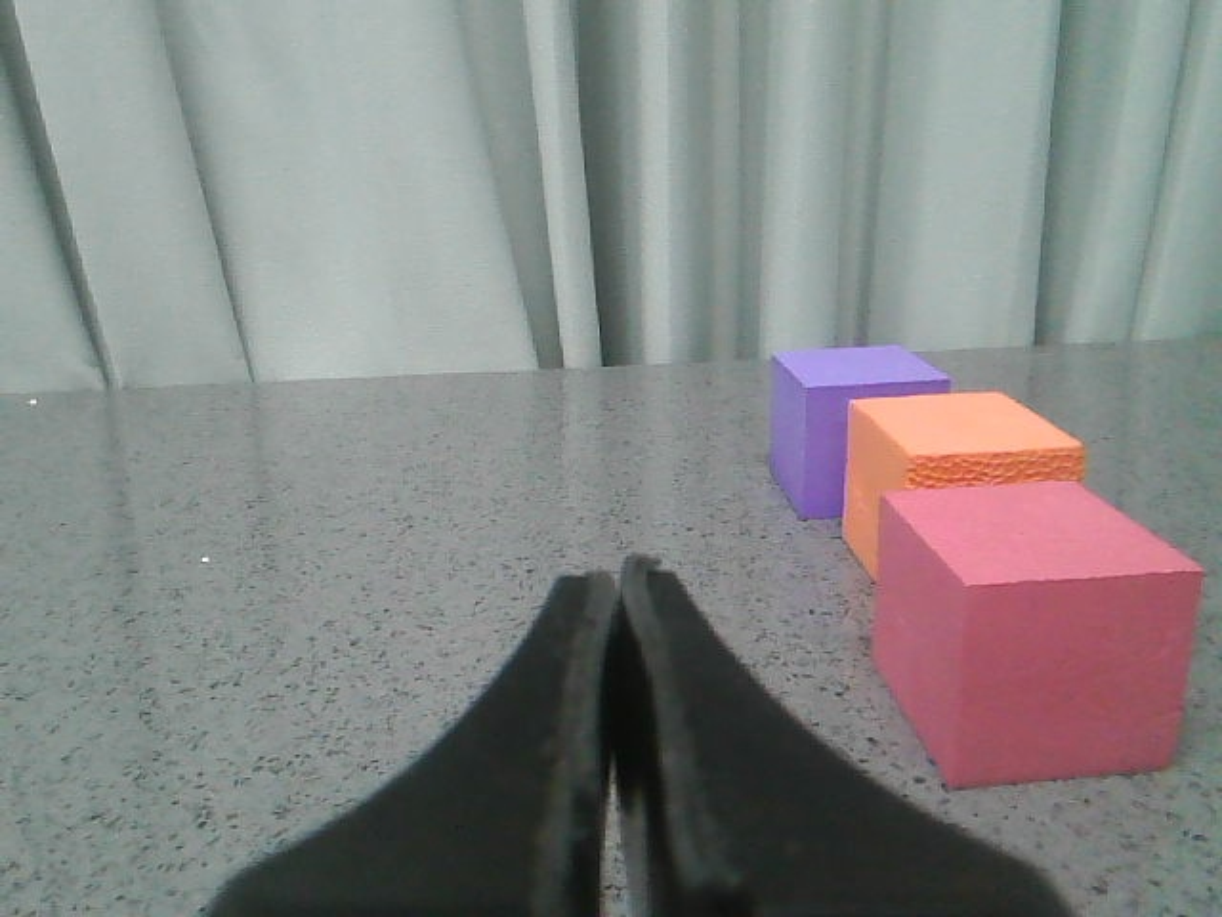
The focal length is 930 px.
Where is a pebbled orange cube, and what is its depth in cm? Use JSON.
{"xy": [955, 470], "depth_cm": 30.6}
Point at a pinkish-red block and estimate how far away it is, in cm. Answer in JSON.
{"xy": [1032, 633], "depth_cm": 23.0}
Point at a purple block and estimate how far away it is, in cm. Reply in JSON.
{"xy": [816, 436], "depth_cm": 39.0}
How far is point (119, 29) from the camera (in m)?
0.569
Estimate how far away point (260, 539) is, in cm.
40.4
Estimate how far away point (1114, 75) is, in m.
0.613
